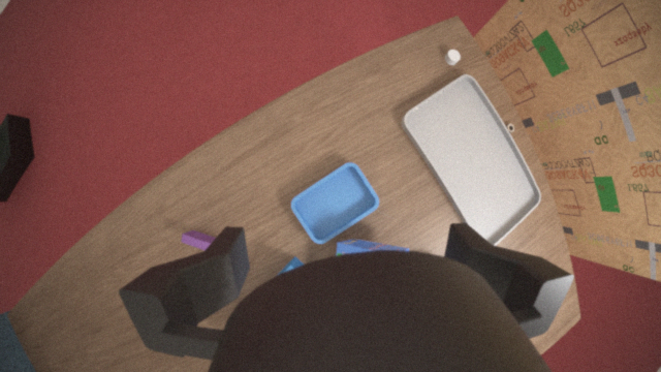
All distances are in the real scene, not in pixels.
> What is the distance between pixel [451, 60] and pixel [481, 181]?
Approximately 0.184 meters.
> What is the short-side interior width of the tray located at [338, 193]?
Approximately 0.061 meters.
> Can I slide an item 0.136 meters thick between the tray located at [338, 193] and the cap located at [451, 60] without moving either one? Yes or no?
Yes.
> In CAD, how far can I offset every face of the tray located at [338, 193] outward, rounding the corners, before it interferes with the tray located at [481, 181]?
Approximately 0.084 meters.
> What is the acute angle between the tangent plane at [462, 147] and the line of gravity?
Approximately 90°.
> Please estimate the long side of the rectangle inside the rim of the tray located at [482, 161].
Approximately 0.228 meters.
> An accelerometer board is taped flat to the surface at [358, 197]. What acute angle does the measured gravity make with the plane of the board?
Approximately 90°.
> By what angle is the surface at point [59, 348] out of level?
Approximately 0°.
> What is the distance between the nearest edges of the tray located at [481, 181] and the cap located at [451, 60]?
Approximately 0.023 meters.
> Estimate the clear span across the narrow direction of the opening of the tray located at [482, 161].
Approximately 0.132 meters.
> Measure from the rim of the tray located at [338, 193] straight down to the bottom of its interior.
Approximately 0.016 meters.
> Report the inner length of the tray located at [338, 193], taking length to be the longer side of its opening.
Approximately 0.092 meters.
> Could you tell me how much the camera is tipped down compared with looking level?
Approximately 89°.
